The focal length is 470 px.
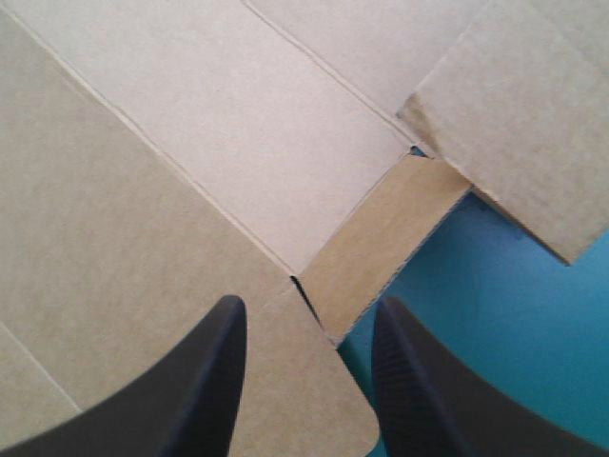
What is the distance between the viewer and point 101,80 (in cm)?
29.9

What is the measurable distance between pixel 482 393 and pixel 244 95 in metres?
0.234

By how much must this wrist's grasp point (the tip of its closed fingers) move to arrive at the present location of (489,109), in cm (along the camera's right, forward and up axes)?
(6.6, 4.8, 6.7)

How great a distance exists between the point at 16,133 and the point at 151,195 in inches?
4.33

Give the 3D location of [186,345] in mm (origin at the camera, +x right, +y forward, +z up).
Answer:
(-23, 92, -27)

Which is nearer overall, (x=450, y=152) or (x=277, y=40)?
(x=450, y=152)

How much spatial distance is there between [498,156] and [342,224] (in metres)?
0.109

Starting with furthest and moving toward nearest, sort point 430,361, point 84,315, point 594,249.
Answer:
point 84,315 → point 594,249 → point 430,361

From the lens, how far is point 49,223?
318mm

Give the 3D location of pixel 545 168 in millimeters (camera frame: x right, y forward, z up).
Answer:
(90, 176, 14)

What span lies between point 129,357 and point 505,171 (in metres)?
0.257

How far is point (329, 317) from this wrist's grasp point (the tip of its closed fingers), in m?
0.080

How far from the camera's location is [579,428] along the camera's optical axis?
24.9cm

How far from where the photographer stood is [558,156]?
175mm

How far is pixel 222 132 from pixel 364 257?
0.124 meters

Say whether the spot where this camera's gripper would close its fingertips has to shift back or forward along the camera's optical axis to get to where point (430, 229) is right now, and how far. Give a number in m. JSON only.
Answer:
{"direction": "forward", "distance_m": 0.057}

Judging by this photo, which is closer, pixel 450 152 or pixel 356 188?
pixel 450 152

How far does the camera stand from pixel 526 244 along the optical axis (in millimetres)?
252

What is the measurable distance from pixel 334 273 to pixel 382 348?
0.396ft

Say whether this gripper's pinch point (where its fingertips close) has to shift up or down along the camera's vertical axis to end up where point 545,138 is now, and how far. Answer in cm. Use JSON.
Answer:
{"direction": "up", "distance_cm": 5.7}

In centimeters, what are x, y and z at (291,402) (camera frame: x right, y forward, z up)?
(-0.7, 28.0, -11.6)

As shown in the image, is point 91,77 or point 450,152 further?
point 91,77

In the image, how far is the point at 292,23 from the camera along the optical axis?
0.277 m

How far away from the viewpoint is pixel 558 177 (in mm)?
178

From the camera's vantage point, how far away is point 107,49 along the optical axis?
29.9 centimetres

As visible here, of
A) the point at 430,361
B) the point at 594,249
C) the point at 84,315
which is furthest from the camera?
the point at 84,315

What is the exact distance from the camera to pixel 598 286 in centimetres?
24.4
